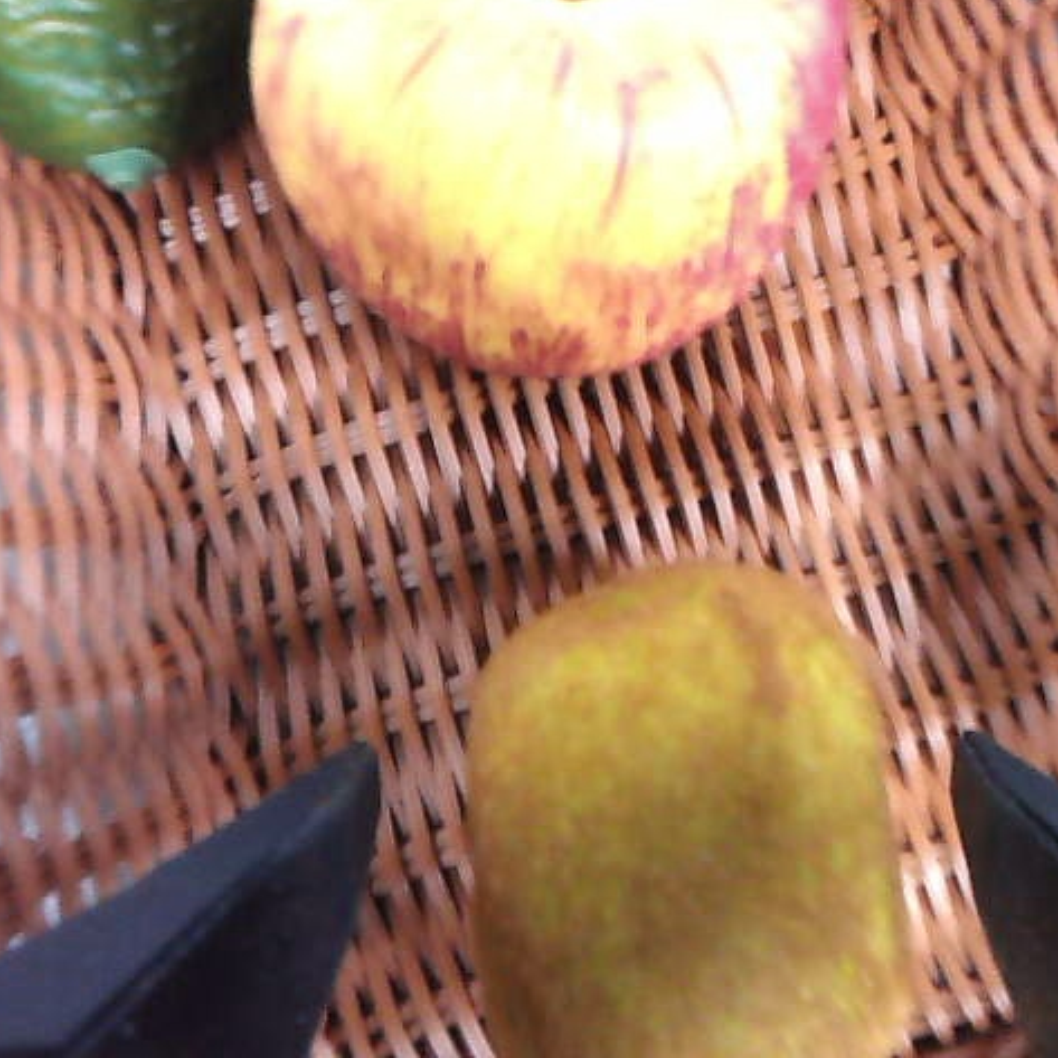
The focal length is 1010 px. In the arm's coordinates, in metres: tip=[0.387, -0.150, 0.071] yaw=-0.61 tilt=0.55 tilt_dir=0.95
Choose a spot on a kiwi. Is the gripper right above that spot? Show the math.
Kiwi: pixel (690, 824)
Spot straight below the gripper: (678, 767)
Offset right in the picture ≈ 0.001 m
Offset up in the picture ≈ -0.005 m
Picture right, in the arm's axes = (cos(yaw), sin(yaw)) = (cos(-0.61), sin(-0.61)) = (0.820, -0.573)
Picture up, in the arm's axes = (-sin(yaw), cos(yaw)) = (0.573, 0.820)
Move = offset right · picture right + offset up · picture up = 0.001 · (0.820, -0.573) + (-0.005) · (0.573, 0.820) = (-0.002, -0.005) m
Target = tip + move = (0.387, -0.150) + (-0.002, -0.005) = (0.385, -0.155) m
Length of the move = √((-0.002)² + (-0.005)²) = 0.005 m
Lined up (within 0.02 m)? 0.005 < 0.02, so yes
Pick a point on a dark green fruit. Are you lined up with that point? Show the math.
Dark green fruit: pixel (81, 77)
Spot straight below the gripper: (678, 767)
Offset right in the picture ≈ -0.075 m
Offset up in the picture ≈ 0.087 m
Picture right, in the arm's axes = (cos(yaw), sin(yaw)) = (cos(-0.61), sin(-0.61)) = (0.820, -0.573)
Picture up, in the arm's axes = (-sin(yaw), cos(yaw)) = (0.573, 0.820)
Move = offset right · picture right + offset up · picture up = -0.075 · (0.820, -0.573) + 0.087 · (0.573, 0.820) = (-0.012, 0.114) m
Target = tip + move = (0.387, -0.150) + (-0.012, 0.114) = (0.375, -0.036) m
Length of the move = √((-0.012)² + 0.114²) = 0.115 m
Lined up (within 0.02 m)? 0.115 ≥ 0.02, so no
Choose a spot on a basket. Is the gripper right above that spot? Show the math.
Basket: pixel (1056, 430)
Spot straight below the gripper: (678, 767)
Offset right in the picture ≈ 0.060 m
Offset up in the picture ≈ 0.049 m
Picture right, in the arm's axes = (cos(yaw), sin(yaw)) = (cos(-0.61), sin(-0.61)) = (0.820, -0.573)
Picture up, in the arm's axes = (-sin(yaw), cos(yaw)) = (0.573, 0.820)
Move = offset right · picture right + offset up · picture up = 0.060 · (0.820, -0.573) + 0.049 · (0.573, 0.820) = (0.077, 0.006) m
Target = tip + move = (0.387, -0.150) + (0.077, 0.006) = (0.464, -0.144) m
Length of the move = √(0.077² + 0.006²) = 0.077 m
Lined up (within 0.02 m)? 0.077 ≥ 0.02, so no
